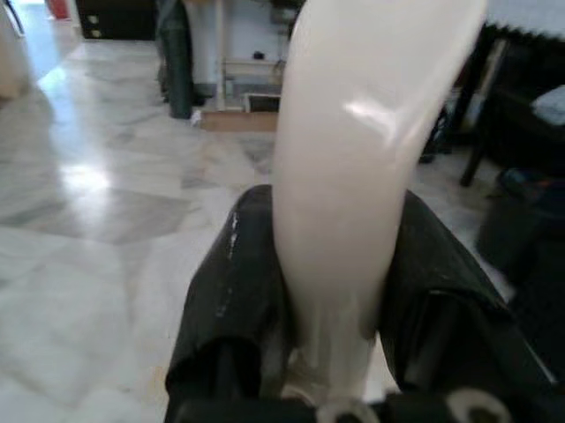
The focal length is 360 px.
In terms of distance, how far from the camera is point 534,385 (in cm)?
7.4

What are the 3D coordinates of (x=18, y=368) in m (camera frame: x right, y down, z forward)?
(-0.612, 0.377, 0.828)

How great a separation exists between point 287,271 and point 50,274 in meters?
1.166

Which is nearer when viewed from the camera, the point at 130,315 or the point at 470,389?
the point at 470,389

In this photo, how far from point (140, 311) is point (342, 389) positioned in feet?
3.199

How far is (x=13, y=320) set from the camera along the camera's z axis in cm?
89.5

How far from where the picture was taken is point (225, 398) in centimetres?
8.1

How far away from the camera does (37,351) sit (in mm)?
851

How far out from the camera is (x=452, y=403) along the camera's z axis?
73 mm

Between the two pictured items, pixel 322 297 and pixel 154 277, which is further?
pixel 154 277

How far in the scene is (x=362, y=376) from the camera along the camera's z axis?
7.9cm

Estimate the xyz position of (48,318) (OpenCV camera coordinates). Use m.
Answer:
(-0.597, 0.286, 0.905)

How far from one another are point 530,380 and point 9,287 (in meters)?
1.202

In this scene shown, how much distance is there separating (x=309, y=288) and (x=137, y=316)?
983mm

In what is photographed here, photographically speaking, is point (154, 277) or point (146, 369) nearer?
point (146, 369)

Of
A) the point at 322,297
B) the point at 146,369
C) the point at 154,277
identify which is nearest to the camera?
the point at 322,297

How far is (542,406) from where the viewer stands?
0.224 ft

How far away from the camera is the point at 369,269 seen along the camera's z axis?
62 millimetres

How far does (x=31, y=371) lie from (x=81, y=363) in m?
0.109

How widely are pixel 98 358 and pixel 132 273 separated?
0.252 meters

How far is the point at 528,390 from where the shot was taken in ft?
0.237

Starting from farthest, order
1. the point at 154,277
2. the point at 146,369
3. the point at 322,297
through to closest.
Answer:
the point at 154,277 → the point at 146,369 → the point at 322,297

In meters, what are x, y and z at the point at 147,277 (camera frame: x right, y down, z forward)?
(-0.392, 0.206, 1.033)
